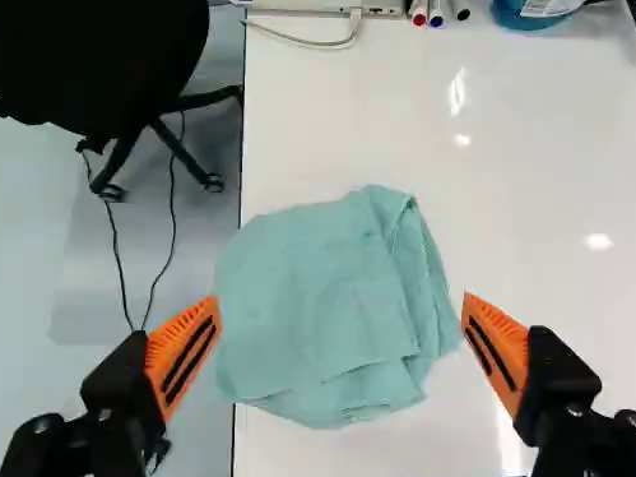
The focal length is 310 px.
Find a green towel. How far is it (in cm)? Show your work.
Location: (338, 318)
Endpoints: (299, 206), (356, 419)
Size in pixels = sqrt((356 - 299)^2 + (419 - 206)^2) = 220 px
Real size: about 20.8 cm
Distance from the camera = focal length * real size / size in pixels = 310 * 20.8 / 220 = 29.3 cm
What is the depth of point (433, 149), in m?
0.348
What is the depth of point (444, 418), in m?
0.277
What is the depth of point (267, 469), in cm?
26.7
